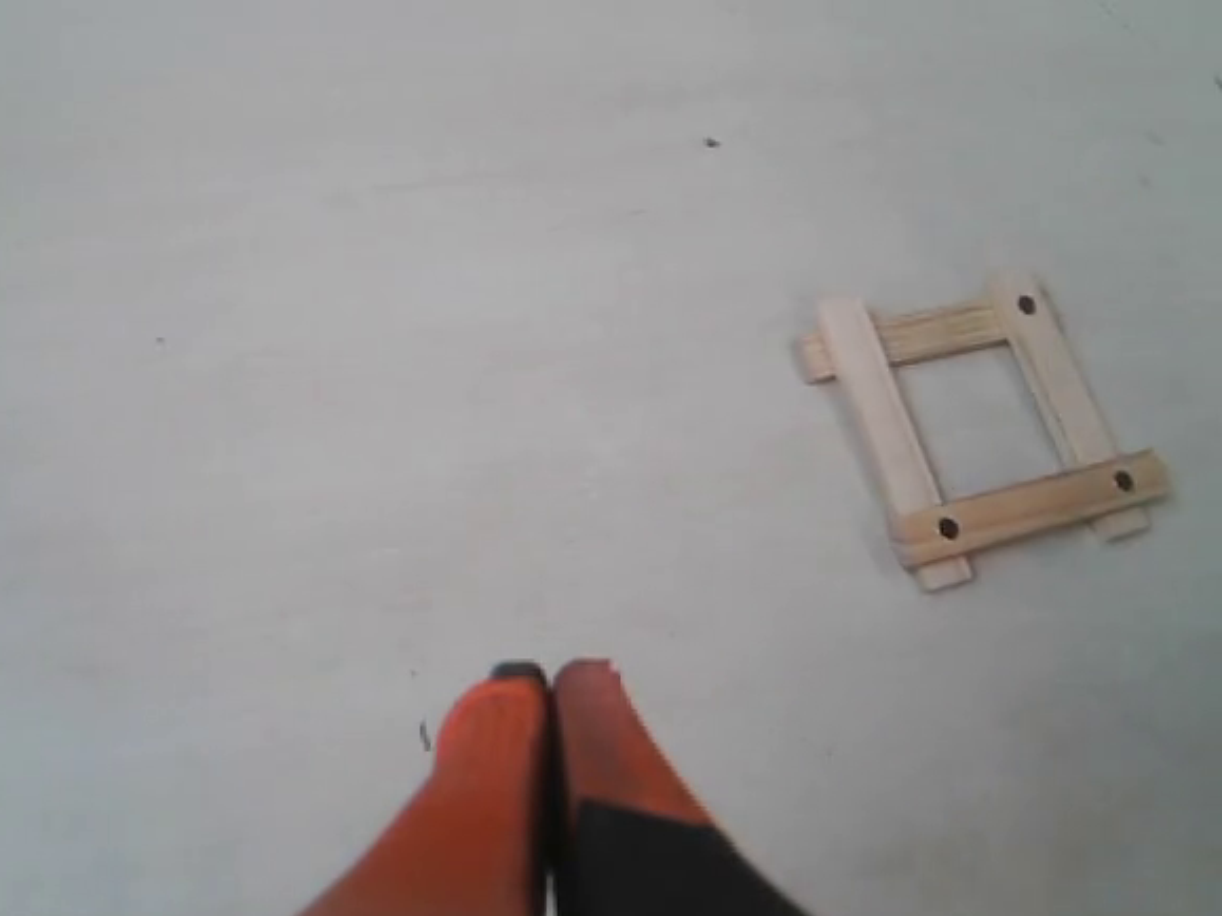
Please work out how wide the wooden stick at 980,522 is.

0.018 m

